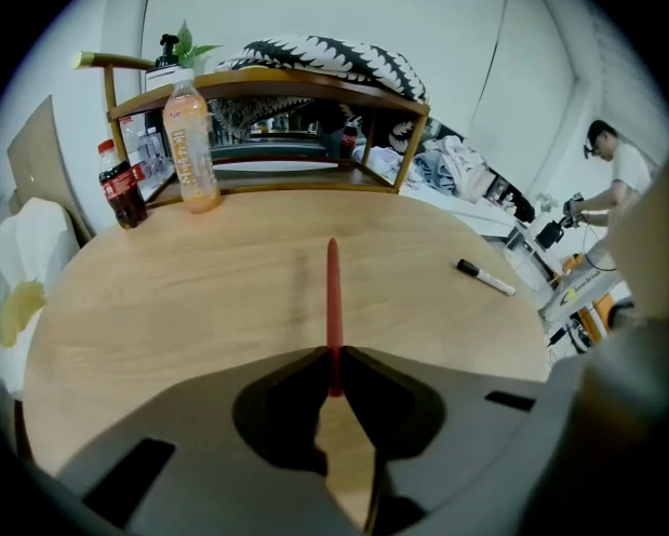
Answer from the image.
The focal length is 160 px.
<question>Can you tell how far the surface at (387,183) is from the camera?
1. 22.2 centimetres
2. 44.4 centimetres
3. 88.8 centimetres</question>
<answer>2</answer>
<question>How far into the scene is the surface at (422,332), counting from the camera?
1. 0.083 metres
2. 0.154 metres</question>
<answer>2</answer>
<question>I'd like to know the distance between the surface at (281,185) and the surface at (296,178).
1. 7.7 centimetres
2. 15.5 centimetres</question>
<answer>2</answer>
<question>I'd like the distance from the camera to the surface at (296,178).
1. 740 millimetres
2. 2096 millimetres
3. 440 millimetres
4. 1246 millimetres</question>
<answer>3</answer>
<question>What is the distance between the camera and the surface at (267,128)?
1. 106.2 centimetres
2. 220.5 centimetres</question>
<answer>1</answer>
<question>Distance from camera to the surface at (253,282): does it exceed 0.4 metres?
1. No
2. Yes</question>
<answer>1</answer>
